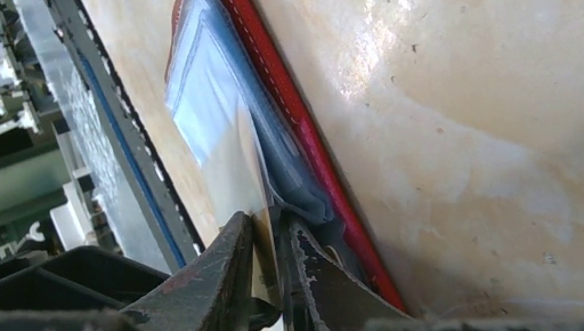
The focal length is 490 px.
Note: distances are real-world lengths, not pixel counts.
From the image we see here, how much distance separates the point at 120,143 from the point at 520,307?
364 mm

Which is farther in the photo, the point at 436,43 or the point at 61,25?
the point at 61,25

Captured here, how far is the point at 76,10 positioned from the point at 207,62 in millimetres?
286

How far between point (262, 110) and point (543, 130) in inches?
2.78

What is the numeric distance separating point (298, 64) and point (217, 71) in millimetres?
26

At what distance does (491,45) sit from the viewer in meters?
0.073

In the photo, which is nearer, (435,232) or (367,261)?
(435,232)

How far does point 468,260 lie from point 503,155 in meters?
0.026

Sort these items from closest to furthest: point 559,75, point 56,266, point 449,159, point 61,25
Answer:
point 559,75
point 449,159
point 56,266
point 61,25

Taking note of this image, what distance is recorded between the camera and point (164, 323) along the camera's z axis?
0.069 m

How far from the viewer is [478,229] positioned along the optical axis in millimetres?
90

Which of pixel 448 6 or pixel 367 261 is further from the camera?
pixel 367 261

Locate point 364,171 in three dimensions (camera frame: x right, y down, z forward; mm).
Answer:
(17, 1, 115)

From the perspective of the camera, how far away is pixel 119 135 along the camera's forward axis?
40.2 centimetres

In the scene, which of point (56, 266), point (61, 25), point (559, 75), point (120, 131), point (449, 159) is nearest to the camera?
point (559, 75)

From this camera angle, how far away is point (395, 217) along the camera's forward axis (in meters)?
0.112

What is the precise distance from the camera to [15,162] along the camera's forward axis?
15.832 ft

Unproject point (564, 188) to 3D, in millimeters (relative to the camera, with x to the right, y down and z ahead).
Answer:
(39, 3, 72)

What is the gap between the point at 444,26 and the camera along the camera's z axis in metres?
0.079

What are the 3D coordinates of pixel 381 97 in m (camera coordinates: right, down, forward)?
(0.018, -0.014, 0.099)

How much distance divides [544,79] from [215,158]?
0.122 metres

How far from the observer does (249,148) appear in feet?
0.444

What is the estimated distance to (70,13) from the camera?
1.314ft
